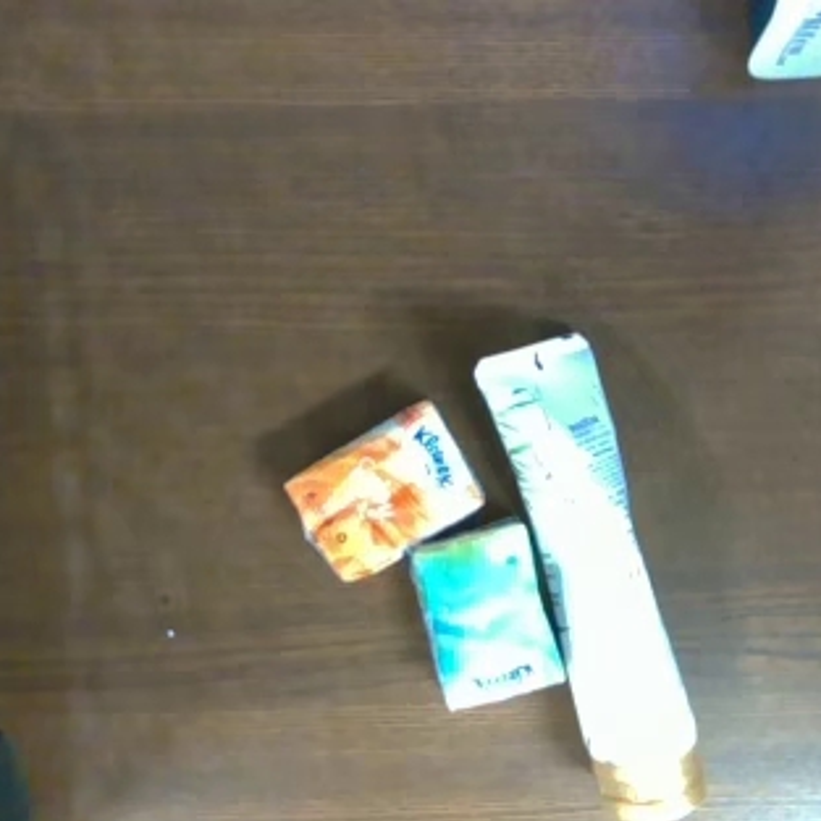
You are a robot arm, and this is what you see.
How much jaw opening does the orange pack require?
52 mm
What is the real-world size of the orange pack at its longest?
74 mm
